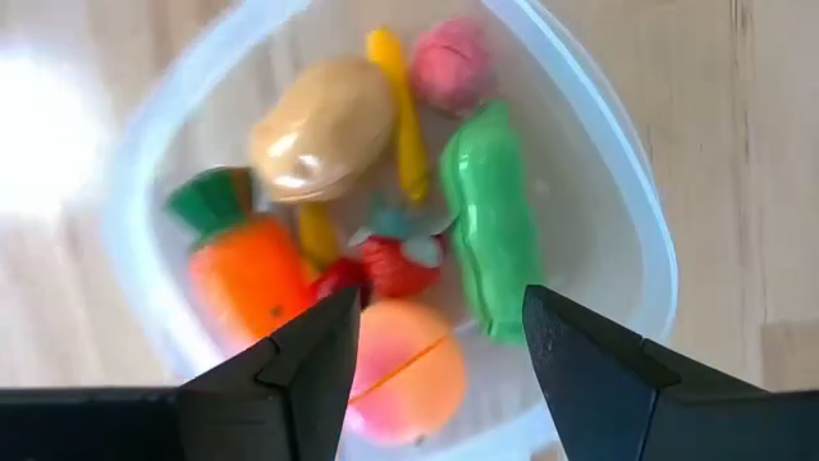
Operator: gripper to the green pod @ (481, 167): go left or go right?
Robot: Right.
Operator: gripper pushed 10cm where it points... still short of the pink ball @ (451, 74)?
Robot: nope
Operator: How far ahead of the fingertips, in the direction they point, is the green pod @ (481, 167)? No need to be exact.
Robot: It's 0.04m.
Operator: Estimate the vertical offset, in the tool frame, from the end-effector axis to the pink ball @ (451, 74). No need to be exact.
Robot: It's 0.06m up in the gripper's frame.
